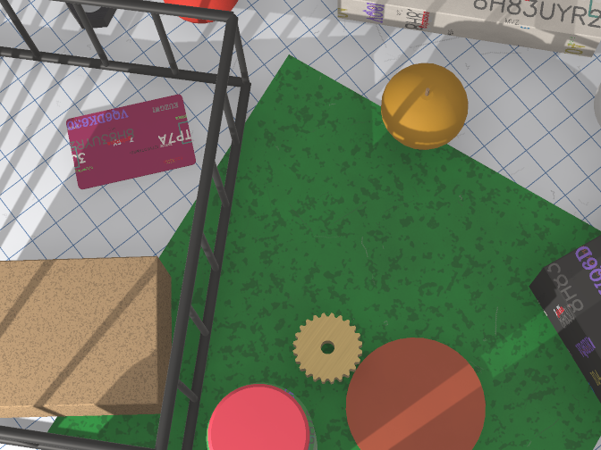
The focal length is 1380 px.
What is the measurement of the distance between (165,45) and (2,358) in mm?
234

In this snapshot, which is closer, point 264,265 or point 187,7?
point 187,7

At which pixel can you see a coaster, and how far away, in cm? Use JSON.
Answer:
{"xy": [415, 398], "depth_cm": 93.8}

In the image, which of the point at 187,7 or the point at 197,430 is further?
the point at 197,430

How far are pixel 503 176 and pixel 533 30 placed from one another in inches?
4.06

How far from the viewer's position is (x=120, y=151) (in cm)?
98.4

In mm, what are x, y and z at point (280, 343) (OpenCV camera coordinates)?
(-14, 82, 952)

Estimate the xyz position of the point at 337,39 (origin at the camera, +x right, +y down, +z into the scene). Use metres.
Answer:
(0.027, -0.134, 1.001)

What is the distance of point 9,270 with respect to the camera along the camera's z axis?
88.9 centimetres

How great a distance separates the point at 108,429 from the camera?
943 mm

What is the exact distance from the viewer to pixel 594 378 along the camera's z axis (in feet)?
3.005

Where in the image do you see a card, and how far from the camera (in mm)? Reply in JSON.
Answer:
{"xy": [131, 141], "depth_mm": 986}

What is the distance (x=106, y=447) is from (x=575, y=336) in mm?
314

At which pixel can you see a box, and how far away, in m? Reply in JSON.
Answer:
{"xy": [71, 337], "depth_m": 0.878}

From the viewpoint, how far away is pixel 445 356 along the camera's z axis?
943 mm

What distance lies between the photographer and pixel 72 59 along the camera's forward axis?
99.2cm

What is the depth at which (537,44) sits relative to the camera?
985mm

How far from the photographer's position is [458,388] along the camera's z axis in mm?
938

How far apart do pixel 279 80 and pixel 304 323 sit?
0.582 feet
